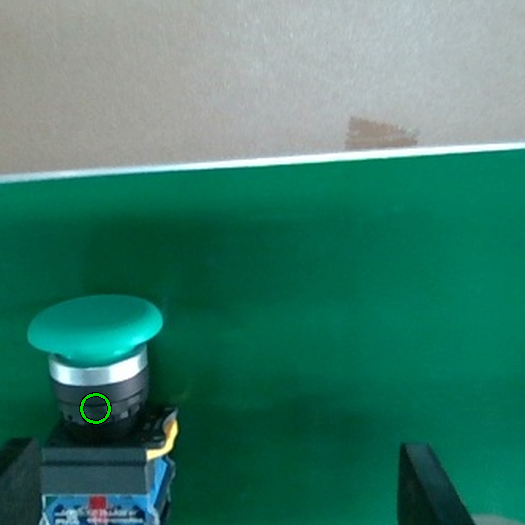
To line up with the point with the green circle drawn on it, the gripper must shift left.
